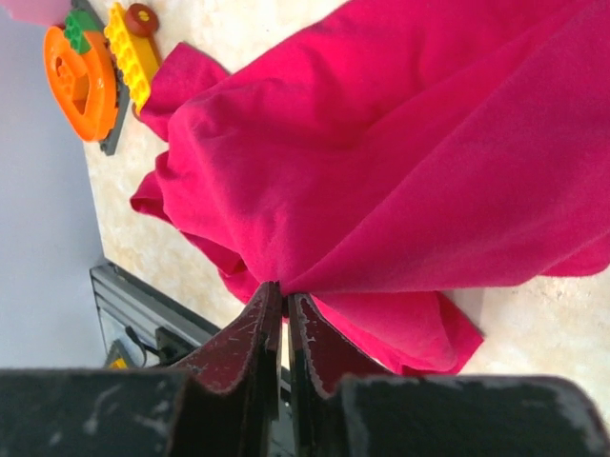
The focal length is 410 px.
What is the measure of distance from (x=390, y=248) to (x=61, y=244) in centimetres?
62.7

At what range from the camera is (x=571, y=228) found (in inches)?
6.30

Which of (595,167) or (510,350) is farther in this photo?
(510,350)

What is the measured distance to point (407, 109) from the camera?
22.9cm

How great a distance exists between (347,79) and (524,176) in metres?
0.13

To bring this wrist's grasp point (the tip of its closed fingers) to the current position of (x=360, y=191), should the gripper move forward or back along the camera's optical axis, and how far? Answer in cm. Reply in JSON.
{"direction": "forward", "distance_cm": 6.5}

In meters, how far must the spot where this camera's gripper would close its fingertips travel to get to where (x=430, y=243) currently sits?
0.06

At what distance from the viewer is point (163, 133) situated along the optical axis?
0.37m

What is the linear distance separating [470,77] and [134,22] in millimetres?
301

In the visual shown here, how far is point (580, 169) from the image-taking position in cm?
15.3

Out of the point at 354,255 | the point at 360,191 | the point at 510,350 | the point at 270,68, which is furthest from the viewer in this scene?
the point at 270,68

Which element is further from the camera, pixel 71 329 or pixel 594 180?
pixel 71 329

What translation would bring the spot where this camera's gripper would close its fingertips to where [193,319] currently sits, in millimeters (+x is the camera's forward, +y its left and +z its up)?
(350, 129, -90)

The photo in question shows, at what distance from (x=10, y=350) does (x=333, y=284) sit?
0.67m

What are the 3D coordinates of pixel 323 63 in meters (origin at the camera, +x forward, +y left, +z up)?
(0.253, -0.011, 0.101)

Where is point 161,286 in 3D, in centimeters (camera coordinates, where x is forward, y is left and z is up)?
(51.9, 18.3, -7.3)

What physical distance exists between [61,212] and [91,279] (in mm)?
127

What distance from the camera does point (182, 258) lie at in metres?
0.47

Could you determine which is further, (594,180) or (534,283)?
(534,283)

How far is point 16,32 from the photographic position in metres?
0.52

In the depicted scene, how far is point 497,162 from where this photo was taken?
0.16m

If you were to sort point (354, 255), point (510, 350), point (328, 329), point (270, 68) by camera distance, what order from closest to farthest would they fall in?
point (328, 329) < point (354, 255) < point (510, 350) < point (270, 68)

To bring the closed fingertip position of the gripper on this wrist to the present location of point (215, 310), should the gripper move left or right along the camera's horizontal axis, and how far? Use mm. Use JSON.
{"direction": "left", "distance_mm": 90}

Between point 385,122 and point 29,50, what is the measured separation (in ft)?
1.76

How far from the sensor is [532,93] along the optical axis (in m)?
0.16

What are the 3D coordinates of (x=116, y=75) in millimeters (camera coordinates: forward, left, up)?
(430, 200, 162)

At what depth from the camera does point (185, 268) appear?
0.47 m
